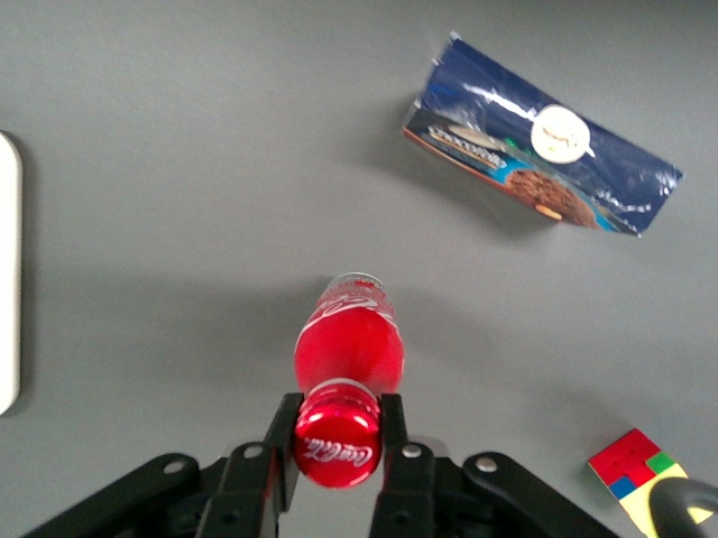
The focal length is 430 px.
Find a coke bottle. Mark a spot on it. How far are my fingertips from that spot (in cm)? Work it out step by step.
Where the fingertips would meet: pixel (337, 417), depth ~ 15.5 cm
Coke bottle: pixel (350, 348), depth ~ 18.0 cm
Ahead = object depth - fingertip depth = 18.0 - 15.5 = 2.5 cm
Right of the fingertips ~ 0.4 cm
Down from the fingertips ~ -2.1 cm
Straight-line distance = sqrt(ahead**2 + right**2 + down**2) = sqrt(2.5**2 + 0.4**2 + (-2.1)**2) = 3.3 cm
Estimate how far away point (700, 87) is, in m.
0.352
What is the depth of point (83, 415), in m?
0.404
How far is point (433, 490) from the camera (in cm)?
9.5
